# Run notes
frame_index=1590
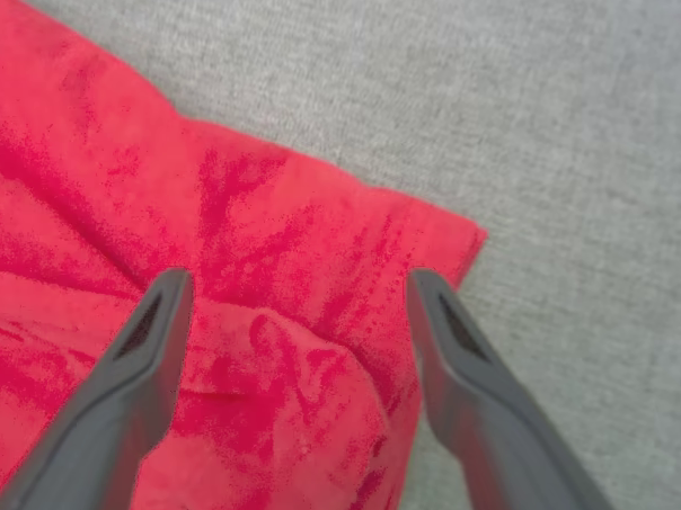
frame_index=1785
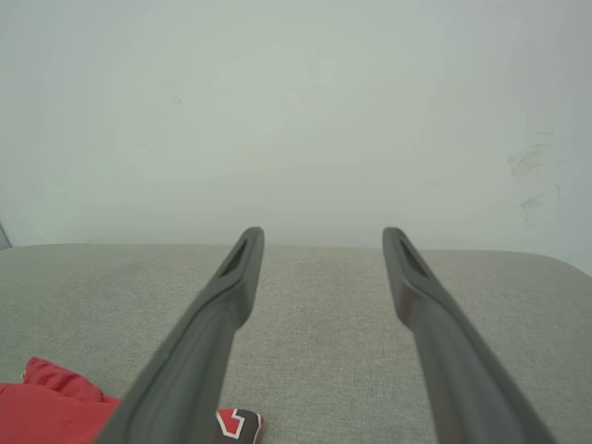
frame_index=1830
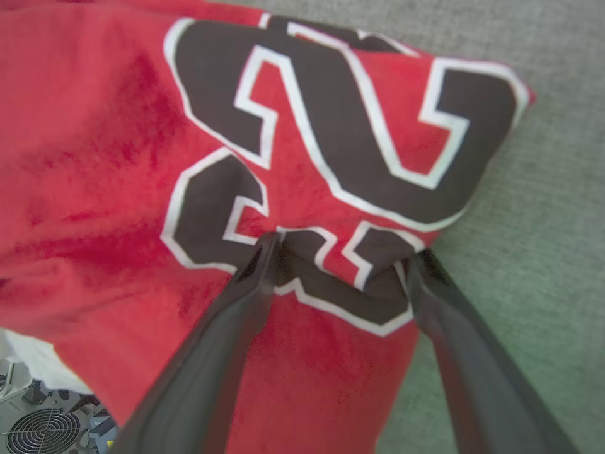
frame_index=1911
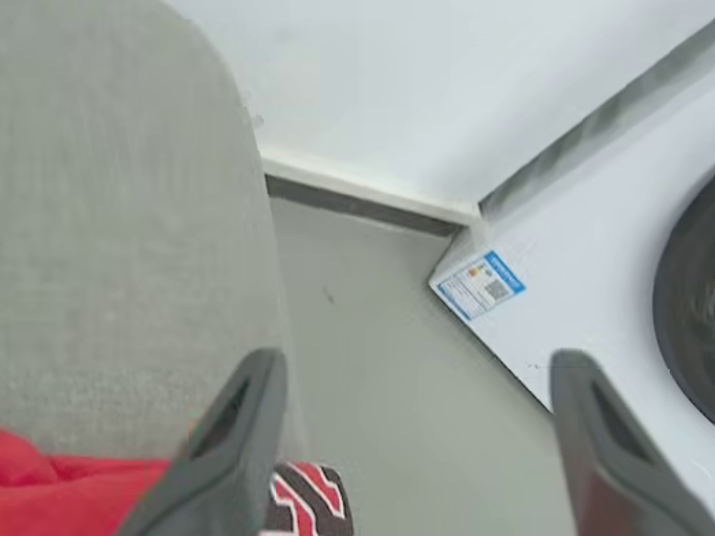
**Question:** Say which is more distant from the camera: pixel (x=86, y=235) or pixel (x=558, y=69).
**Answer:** pixel (x=558, y=69)

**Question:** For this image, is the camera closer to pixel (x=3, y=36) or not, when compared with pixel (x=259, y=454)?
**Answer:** no

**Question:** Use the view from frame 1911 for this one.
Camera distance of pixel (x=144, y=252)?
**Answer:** ~11.1in

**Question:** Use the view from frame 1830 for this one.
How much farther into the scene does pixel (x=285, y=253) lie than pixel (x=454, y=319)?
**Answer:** ~1.4in

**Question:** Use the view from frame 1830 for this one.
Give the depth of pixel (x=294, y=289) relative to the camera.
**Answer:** ~4.2in

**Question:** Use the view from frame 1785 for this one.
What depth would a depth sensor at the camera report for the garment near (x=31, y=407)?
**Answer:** ~9.3in

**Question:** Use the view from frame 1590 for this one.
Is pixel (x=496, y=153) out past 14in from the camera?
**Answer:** no

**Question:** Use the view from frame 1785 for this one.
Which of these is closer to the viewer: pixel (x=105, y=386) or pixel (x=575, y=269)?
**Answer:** pixel (x=105, y=386)

